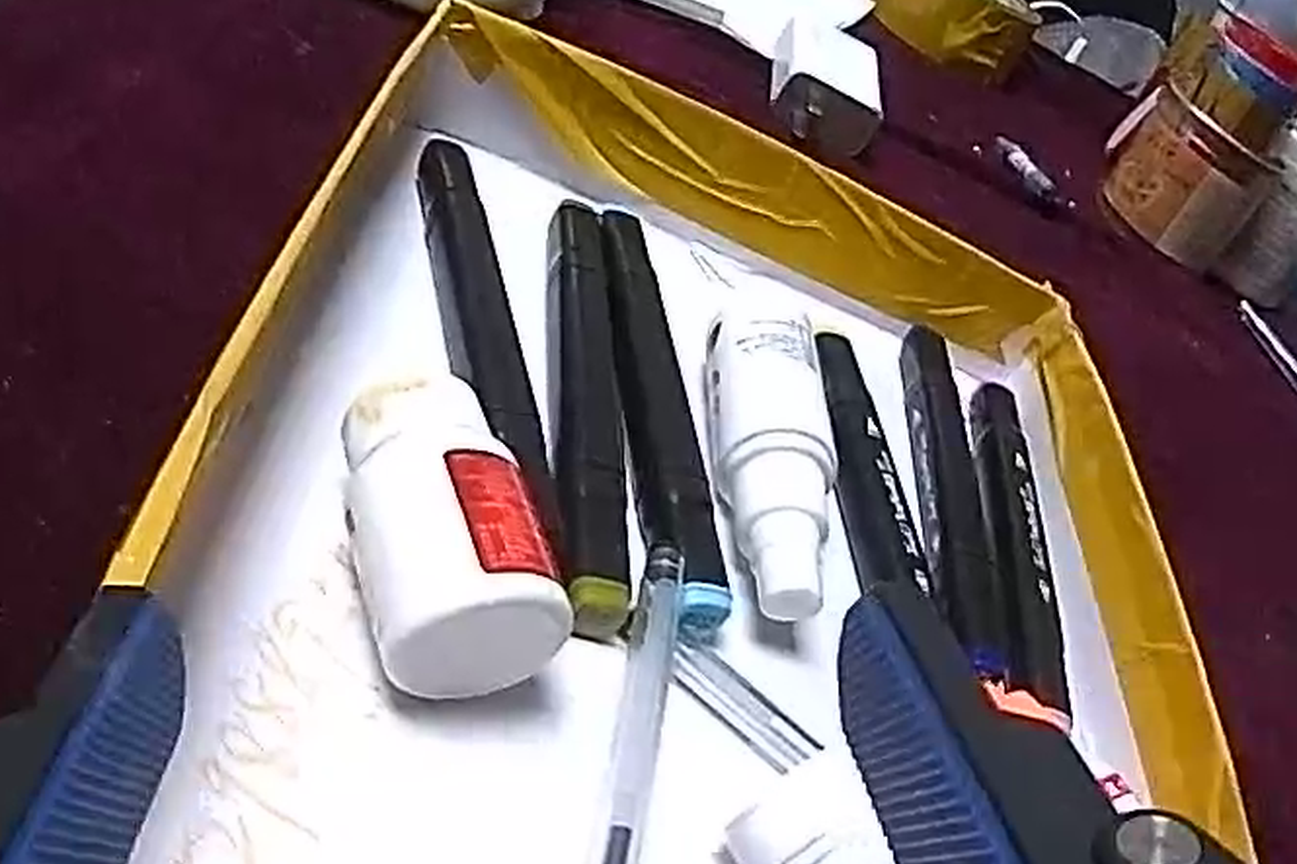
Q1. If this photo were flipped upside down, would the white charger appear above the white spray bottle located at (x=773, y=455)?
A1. No.

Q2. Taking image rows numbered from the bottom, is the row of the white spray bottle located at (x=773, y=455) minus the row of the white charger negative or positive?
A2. Negative.

